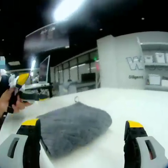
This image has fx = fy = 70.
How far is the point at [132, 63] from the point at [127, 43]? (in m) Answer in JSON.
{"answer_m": 0.75}
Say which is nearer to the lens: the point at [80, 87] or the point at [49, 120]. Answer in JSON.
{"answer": "point at [49, 120]"}
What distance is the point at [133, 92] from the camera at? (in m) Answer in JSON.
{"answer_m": 0.64}
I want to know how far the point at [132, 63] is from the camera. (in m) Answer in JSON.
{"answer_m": 2.06}
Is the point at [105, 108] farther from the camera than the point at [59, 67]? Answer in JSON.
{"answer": false}
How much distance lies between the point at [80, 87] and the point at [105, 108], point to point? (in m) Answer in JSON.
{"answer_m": 2.05}
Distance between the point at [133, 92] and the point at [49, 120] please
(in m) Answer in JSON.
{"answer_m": 0.77}
